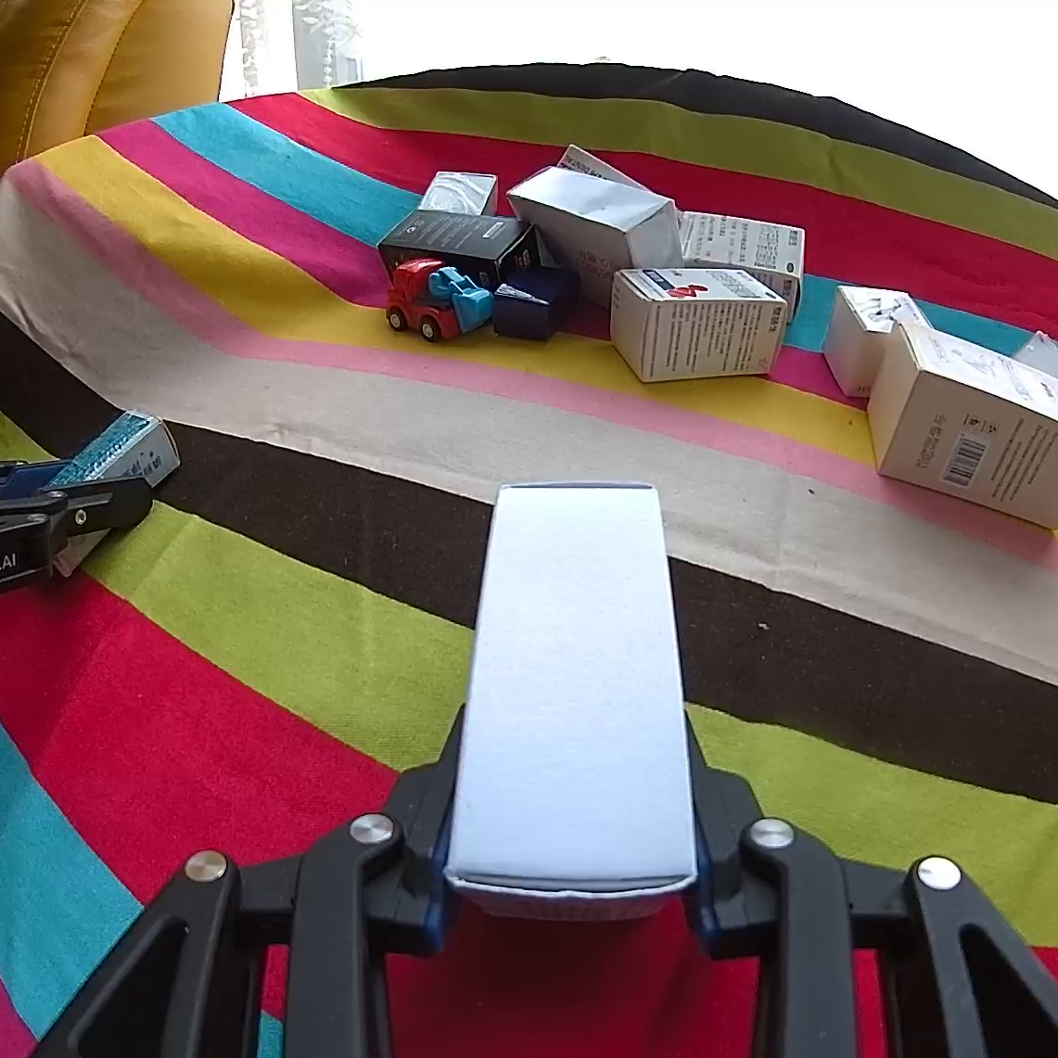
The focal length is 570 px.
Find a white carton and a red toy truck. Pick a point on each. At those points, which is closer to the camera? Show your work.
White carton: at (574, 818), depth ≈ 8.7 cm
Red toy truck: at (409, 303), depth ≈ 22.4 cm
Compare the depths: 8.7 < 22.4
Answer: white carton
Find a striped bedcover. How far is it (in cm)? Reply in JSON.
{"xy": [234, 693], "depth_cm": 12.1}
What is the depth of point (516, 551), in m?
0.126
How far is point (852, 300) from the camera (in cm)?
18.9
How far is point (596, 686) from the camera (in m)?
0.104
